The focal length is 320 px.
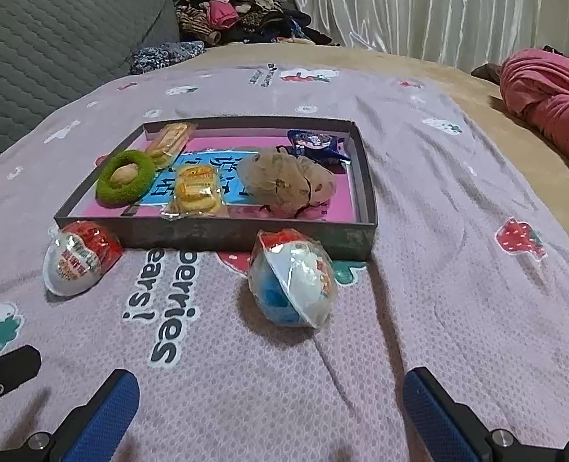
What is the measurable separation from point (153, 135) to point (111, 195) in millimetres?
166

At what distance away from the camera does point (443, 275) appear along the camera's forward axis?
0.228 metres

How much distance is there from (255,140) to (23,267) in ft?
1.060

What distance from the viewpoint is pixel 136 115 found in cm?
53.0

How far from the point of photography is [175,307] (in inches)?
8.28

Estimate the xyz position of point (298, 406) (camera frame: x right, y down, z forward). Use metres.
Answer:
(0.008, 0.091, 0.150)

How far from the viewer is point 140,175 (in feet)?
1.068

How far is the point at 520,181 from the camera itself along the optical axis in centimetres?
37.1

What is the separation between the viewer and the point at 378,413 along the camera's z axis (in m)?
0.144

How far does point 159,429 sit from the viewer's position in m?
0.136

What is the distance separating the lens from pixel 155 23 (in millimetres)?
1208

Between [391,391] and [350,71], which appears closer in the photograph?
[391,391]

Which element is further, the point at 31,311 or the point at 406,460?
the point at 31,311

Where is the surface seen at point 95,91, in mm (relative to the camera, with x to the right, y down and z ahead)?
(-523, -418, 734)

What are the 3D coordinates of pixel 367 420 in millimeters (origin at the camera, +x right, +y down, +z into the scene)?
(45, 97, 142)

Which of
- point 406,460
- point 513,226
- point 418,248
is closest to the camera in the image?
point 406,460

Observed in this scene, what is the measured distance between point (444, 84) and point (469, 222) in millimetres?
825

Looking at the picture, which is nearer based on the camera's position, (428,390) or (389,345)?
(428,390)

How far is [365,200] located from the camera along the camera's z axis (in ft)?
0.963

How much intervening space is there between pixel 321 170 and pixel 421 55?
256.4 cm

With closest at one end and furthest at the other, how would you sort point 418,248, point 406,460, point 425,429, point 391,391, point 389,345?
point 425,429
point 406,460
point 391,391
point 389,345
point 418,248

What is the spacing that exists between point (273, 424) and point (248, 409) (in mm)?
16

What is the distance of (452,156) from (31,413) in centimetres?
52.9
